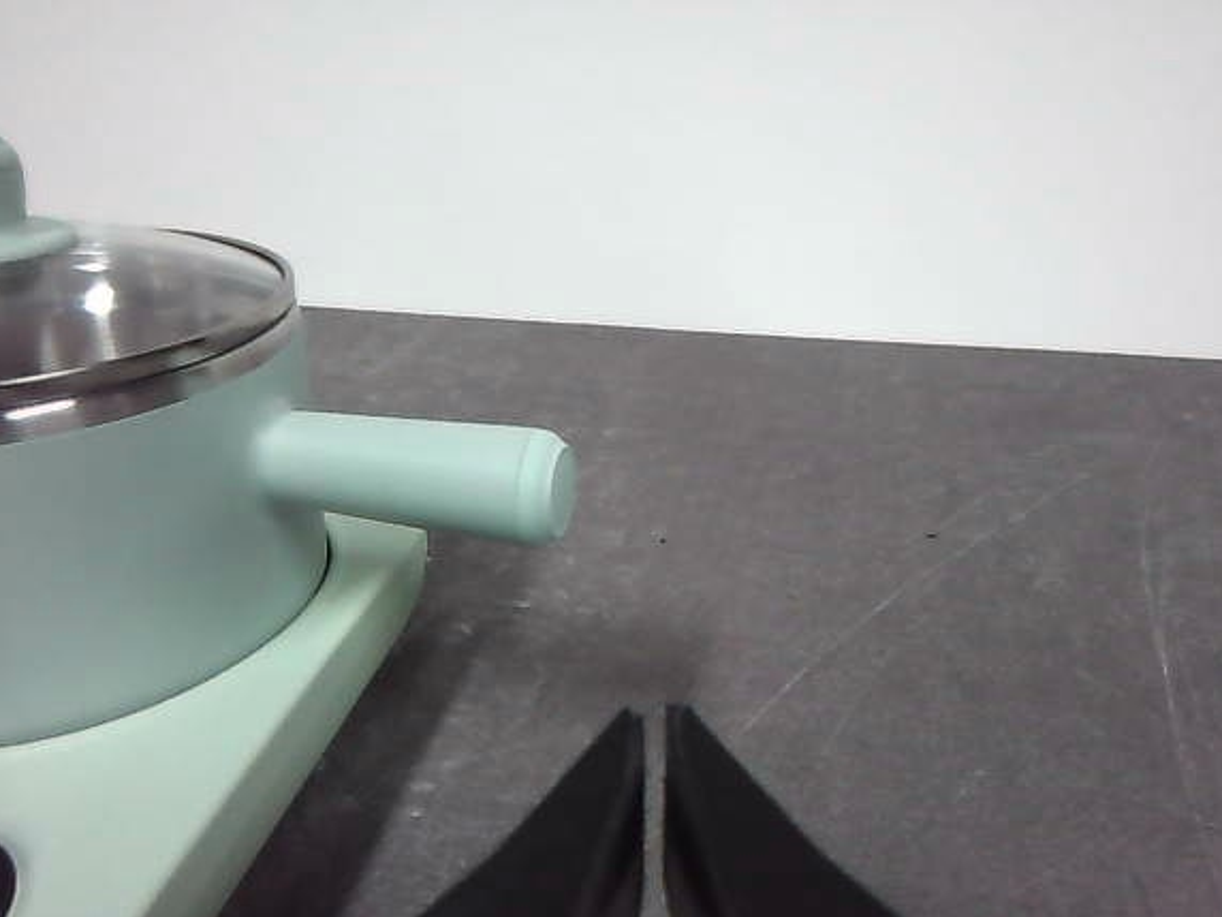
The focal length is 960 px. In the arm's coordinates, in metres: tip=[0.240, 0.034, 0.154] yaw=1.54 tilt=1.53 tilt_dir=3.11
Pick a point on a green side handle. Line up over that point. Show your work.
Green side handle: pixel (483, 479)
Spot straight below the gripper: below the image
Error right in the image: about -0.044 m
Error up in the image: about 0.129 m
Image right, in the arm's axes = (cos(yaw), sin(yaw)) = (cos(1.54), sin(1.54)) = (0.031, 1.000)
Image up, in the arm's axes = (-sin(yaw), cos(yaw)) = (-1.000, 0.031)
Move = error right * image right + error up * image up = -0.044 * (0.031, 1.000) + 0.129 * (-1.000, 0.031) = (-0.130, -0.040) m
Target = tip + move = (0.240, 0.034) + (-0.130, -0.040) = (0.110, -0.006) m
Length of the move = sqrt((-0.130)^2 + (-0.040)^2) = 0.136 m
Lined up to begin with (within 0.02 m)? 0.136 >= 0.02, so no
